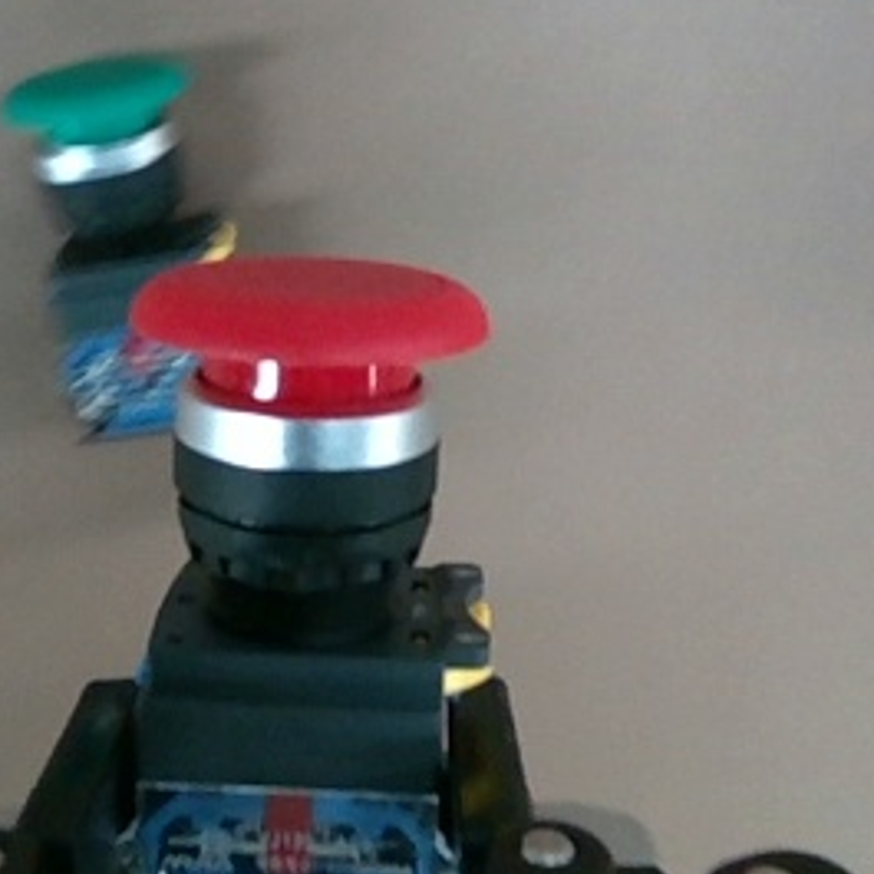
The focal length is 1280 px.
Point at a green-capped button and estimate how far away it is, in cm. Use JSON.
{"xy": [100, 100], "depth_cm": 25.9}
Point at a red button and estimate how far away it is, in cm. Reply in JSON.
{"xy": [308, 338], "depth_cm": 13.1}
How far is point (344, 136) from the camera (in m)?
0.289
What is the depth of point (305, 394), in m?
0.135
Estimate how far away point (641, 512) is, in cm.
32.0
